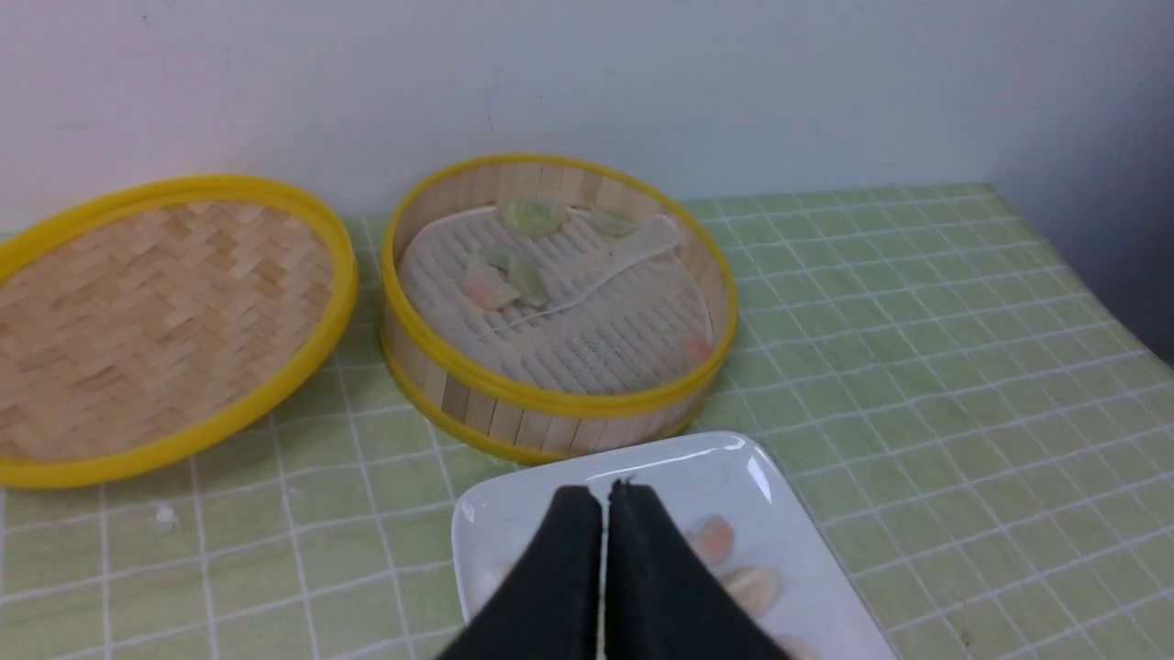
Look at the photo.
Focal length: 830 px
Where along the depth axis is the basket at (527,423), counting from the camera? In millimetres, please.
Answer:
Approx. 519 millimetres.
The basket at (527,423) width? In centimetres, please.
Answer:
Approx. 24.8 centimetres.
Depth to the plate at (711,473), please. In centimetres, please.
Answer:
Approx. 56.6 centimetres.
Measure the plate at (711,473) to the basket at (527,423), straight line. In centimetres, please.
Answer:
Approx. 13.6 centimetres.
